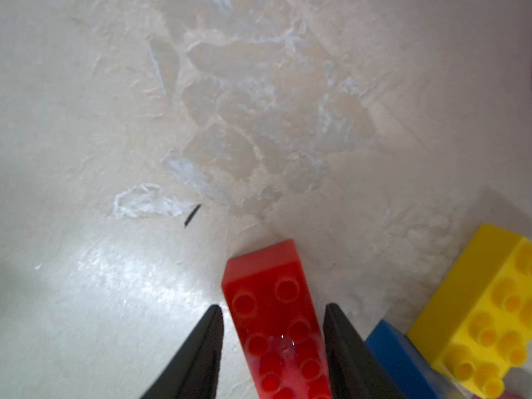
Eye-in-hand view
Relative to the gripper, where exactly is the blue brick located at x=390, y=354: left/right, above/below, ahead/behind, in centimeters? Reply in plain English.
5.1 centimetres right, 2.2 centimetres down and 0.1 centimetres forward in the gripper frame.
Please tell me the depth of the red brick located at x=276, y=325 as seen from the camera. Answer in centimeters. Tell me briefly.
Roughly 9.0 centimetres from the viewpoint.
